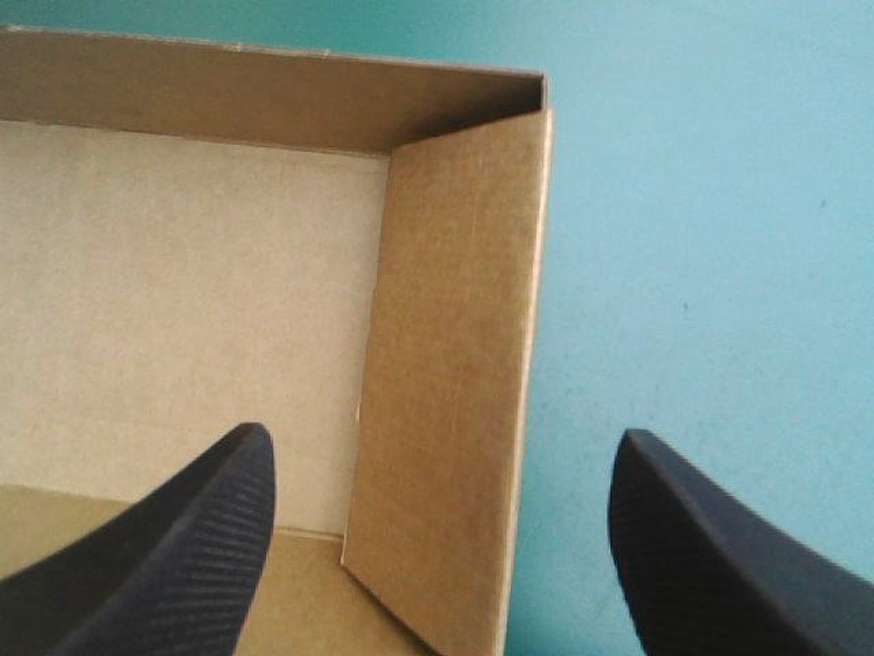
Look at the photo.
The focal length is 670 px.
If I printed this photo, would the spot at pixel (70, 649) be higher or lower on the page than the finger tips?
lower

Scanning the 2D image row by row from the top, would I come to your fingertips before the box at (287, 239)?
no

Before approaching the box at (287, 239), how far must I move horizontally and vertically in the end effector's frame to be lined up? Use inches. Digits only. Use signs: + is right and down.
(-3.1, 0.9)

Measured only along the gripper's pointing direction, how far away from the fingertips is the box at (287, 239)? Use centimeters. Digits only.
23.0

